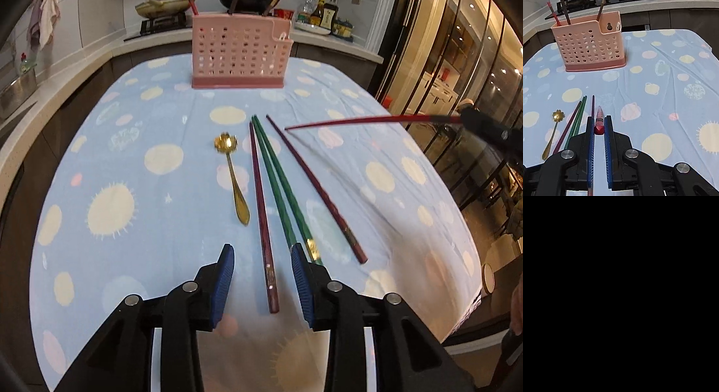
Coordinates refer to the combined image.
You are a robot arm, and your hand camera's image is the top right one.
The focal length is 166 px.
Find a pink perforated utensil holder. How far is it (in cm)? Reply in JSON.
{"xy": [589, 46], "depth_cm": 43.0}
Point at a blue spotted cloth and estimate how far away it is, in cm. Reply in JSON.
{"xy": [678, 115], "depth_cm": 28.3}
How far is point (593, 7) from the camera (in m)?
0.924
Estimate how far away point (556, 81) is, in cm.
46.7
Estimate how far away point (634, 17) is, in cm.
83.7
